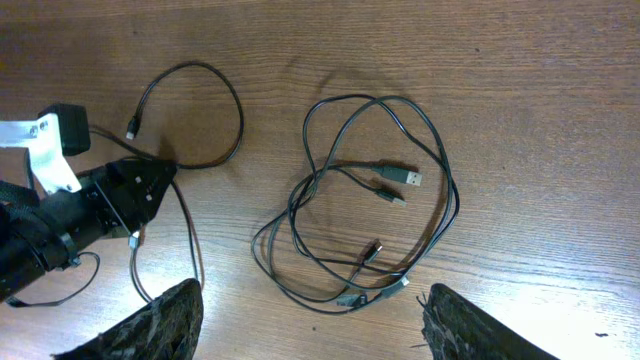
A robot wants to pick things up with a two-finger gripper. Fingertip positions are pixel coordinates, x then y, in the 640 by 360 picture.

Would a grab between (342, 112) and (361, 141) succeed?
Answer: Yes

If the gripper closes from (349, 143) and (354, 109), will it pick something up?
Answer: No

